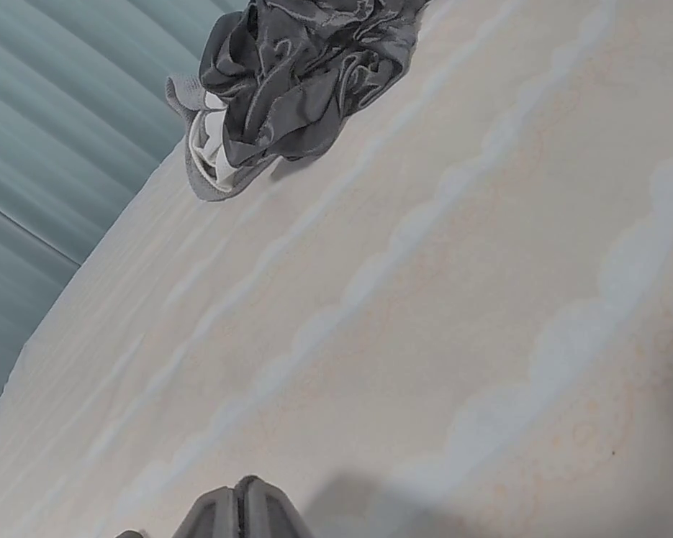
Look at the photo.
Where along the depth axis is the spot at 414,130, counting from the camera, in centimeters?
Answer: 20.1 cm
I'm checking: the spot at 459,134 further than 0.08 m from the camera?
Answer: Yes
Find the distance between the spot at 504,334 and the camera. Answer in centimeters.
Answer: 10.6 cm
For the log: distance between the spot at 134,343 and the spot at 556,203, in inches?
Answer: 12.1 in
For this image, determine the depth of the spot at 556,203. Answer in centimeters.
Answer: 11.9 cm
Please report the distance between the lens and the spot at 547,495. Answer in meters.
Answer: 0.074 m
